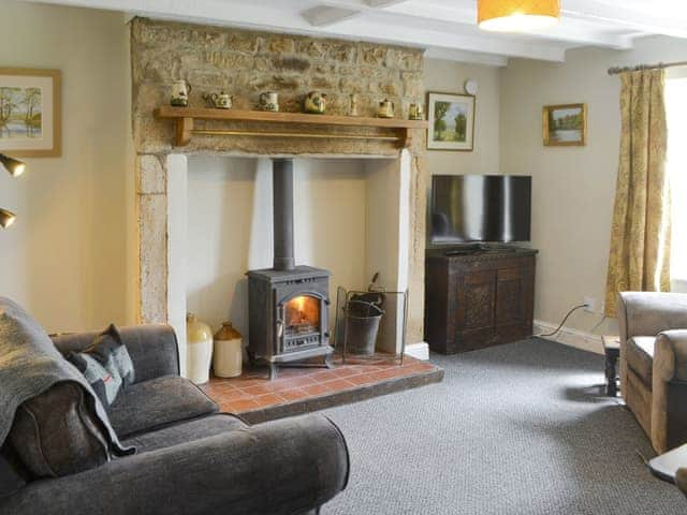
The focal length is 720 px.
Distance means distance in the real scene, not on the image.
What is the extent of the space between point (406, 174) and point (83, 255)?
2178 mm

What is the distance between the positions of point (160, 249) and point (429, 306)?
2.21m

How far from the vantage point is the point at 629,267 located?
5.07 meters

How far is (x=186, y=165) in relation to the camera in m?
4.13

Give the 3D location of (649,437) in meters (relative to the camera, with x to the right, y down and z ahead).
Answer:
(1.60, 0.94, 3.76)

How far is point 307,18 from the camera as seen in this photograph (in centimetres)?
421

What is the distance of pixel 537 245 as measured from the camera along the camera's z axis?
5.90m

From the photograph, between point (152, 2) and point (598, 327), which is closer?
point (152, 2)

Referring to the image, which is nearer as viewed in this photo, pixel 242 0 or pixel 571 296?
pixel 242 0

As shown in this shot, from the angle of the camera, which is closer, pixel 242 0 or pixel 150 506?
pixel 150 506

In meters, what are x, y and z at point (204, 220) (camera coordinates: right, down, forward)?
(-0.88, -0.24, 4.57)

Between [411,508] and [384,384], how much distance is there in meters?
1.46

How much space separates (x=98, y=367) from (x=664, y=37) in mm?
4244

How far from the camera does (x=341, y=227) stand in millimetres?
5172

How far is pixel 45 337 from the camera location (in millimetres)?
2656

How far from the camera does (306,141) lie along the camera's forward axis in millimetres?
4500

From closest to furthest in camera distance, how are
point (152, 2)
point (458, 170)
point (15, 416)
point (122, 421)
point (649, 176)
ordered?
point (15, 416) < point (122, 421) < point (152, 2) < point (649, 176) < point (458, 170)

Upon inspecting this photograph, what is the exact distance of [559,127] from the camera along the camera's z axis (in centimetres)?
563

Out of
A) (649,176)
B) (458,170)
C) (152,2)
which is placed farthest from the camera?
(458,170)

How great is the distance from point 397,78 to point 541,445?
257 cm

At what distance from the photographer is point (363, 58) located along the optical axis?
472cm

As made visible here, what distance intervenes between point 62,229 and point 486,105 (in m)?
3.59

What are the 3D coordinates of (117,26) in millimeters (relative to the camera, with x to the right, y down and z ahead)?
(-1303, -1334, 4148)
